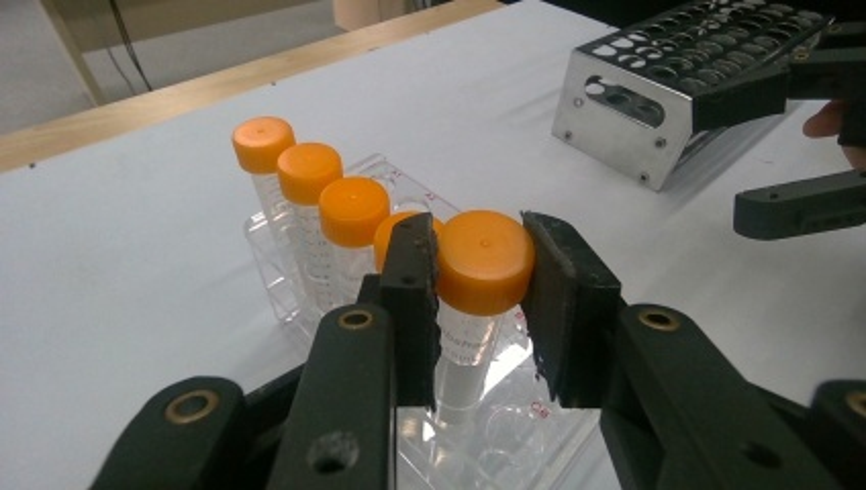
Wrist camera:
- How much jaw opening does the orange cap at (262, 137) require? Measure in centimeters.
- Approximately 2 centimeters
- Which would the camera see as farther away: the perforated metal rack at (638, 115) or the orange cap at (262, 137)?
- The perforated metal rack
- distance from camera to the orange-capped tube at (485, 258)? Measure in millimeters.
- Approximately 96 millimeters
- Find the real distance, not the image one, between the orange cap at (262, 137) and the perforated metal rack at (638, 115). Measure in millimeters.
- Approximately 269 millimeters
